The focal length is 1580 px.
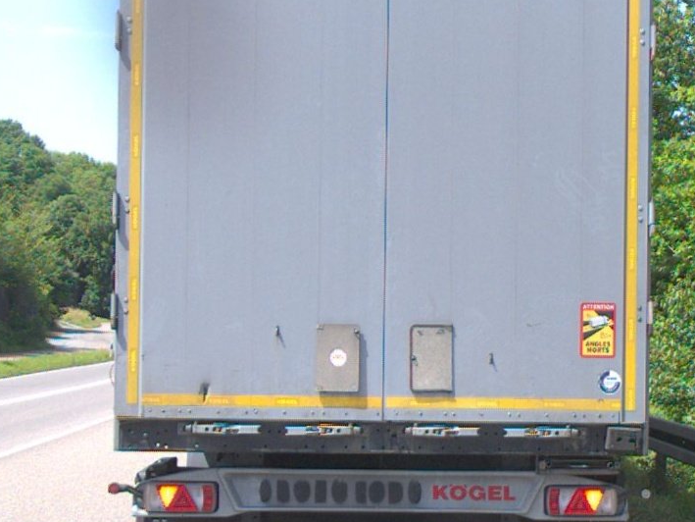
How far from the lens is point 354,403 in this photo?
7421 millimetres

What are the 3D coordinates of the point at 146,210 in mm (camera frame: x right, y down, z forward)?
(-936, -221, 7508)

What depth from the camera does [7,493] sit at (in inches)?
602

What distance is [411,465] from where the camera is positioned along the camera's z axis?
11.7 m

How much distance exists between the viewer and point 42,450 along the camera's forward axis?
808 inches

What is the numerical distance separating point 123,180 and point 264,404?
1196 mm

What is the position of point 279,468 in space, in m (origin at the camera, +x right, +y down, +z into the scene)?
(-0.39, 1.13, 9.06)

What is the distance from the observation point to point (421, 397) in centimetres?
741

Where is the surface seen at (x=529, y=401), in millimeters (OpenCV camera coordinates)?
(859, 631, 7413)

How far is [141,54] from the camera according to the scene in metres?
7.55

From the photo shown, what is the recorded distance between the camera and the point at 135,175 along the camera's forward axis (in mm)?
7522

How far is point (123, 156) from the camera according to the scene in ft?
24.4

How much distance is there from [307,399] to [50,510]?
7094 mm

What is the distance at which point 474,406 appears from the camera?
24.3 feet
